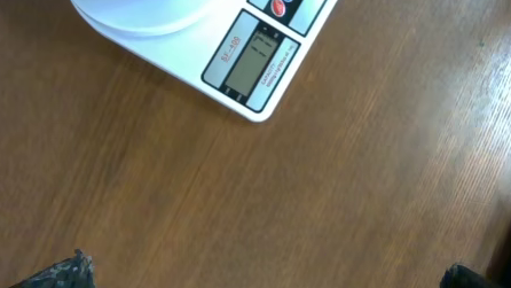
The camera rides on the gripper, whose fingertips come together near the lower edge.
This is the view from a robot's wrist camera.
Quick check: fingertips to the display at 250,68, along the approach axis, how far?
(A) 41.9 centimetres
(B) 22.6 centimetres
(B)
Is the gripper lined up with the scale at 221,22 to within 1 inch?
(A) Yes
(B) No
(B)
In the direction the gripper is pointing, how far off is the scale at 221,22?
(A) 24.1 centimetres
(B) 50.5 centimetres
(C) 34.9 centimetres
(A)
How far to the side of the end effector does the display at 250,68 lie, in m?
0.017 metres left
